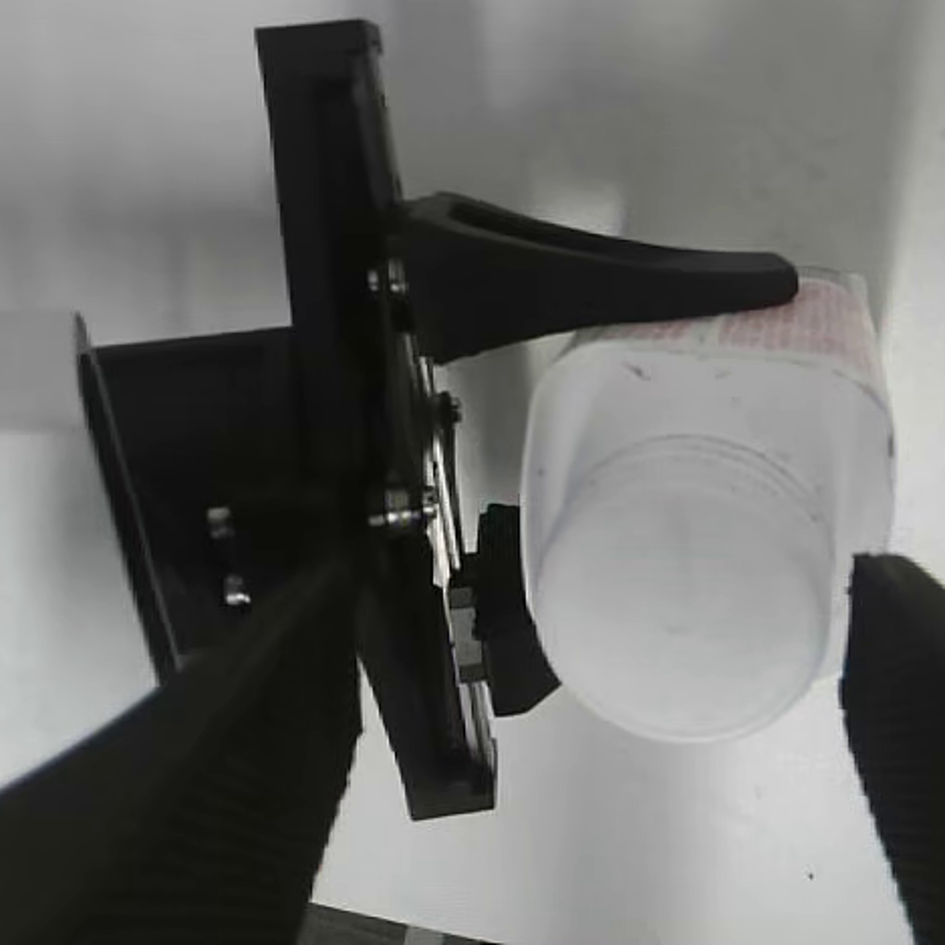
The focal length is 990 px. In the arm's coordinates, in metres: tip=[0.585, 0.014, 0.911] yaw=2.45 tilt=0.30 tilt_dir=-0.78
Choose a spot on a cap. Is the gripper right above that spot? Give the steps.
Cap: at (682, 603)
Where the gripper would land: (613, 610)
Error right in the picture ≈ 0.009 m
Error up in the picture ≈ 0.002 m
Picture right, in the arm's axes = (cos(yaw), sin(yaw)) = (cos(2.45), sin(2.45)) = (-0.770, 0.638)
Picture up, in the arm's axes = (-sin(yaw), cos(yaw)) = (-0.638, -0.770)
Move = error right · picture right + error up · picture up = 0.009 · (-0.770, 0.638) + 0.002 · (-0.638, -0.770) = (-0.008, 0.004) m
New position = tip + move = (0.585, 0.014) + (-0.008, 0.004) = (0.577, 0.018) m
Length of the move = √((-0.008)² + 0.004²) = 0.009 m
Lined up (within 0.02 m)? 0.009 < 0.02, so yes
